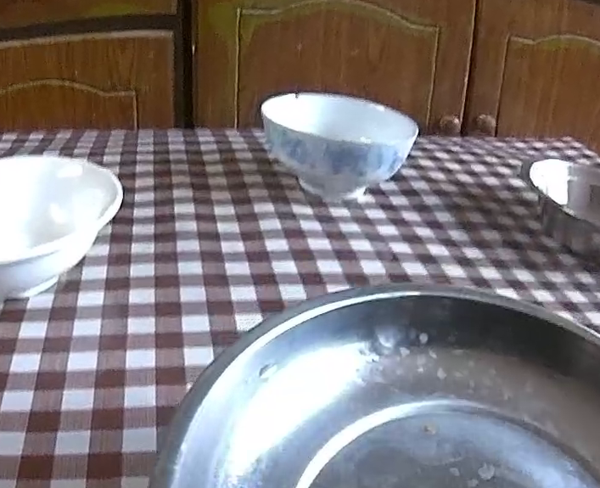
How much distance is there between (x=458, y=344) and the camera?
0.23m

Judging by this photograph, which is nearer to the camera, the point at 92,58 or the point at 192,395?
the point at 192,395

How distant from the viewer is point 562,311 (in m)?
0.41

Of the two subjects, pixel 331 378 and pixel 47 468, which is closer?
pixel 331 378

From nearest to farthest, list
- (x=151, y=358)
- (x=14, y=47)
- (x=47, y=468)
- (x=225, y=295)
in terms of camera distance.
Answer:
1. (x=47, y=468)
2. (x=151, y=358)
3. (x=225, y=295)
4. (x=14, y=47)

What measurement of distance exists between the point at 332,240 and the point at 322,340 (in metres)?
0.25

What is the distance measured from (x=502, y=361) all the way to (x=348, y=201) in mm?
311

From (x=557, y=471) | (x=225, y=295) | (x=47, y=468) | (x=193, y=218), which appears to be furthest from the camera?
(x=193, y=218)

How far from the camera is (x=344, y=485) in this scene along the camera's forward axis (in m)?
0.18

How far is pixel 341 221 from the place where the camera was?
19.30 inches

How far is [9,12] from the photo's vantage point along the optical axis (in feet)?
2.40

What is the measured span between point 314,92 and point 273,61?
6.8cm

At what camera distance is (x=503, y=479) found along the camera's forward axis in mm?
195

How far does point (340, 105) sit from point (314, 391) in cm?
41.6

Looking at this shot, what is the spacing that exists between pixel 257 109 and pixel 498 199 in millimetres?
378

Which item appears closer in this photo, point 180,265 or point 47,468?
point 47,468

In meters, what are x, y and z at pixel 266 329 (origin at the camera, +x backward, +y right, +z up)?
(-0.195, -0.011, -0.026)

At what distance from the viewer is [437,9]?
2.661 feet

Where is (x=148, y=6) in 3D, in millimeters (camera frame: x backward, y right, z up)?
(-771, -180, 317)

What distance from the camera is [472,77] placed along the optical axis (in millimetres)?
859

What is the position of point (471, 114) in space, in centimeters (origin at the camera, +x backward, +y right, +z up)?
(-88.1, 24.8, 19.3)

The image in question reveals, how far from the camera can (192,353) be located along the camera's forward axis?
32.6 centimetres

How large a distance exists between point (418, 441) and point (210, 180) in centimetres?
37.3
